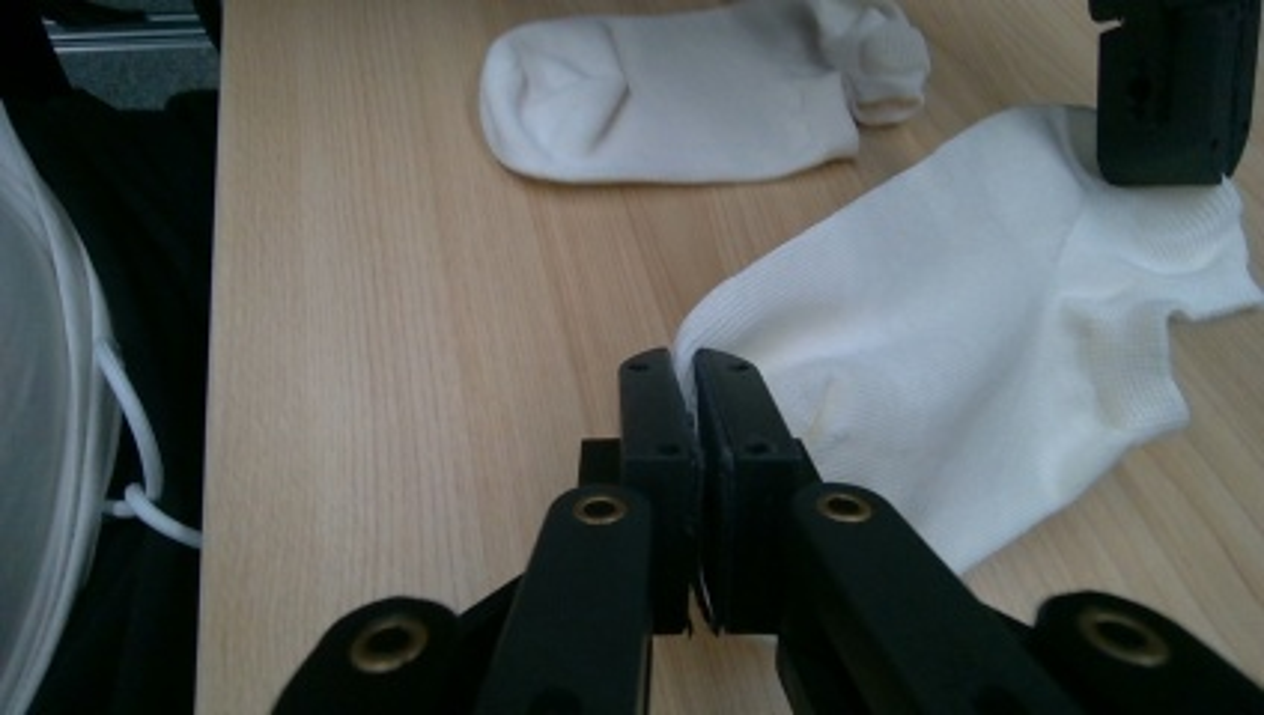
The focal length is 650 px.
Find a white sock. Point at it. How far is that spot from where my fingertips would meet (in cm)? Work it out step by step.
Where the fingertips would meet: at (682, 394), depth ≈ 11.2 cm
White sock: at (687, 96), depth ≈ 21.8 cm
Ahead = object depth - fingertip depth = 21.8 - 11.2 = 10.6 cm
Right of the fingertips ≈ 1.0 cm
Down from the fingertips ≈ -9.4 cm
Straight-line distance = sqrt(ahead^2 + right^2 + down^2) = sqrt(10.6^2 + 1.0^2 + (-9.4)^2) = 14.2 cm
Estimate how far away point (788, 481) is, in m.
0.074
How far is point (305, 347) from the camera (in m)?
0.157
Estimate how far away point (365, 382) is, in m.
0.154
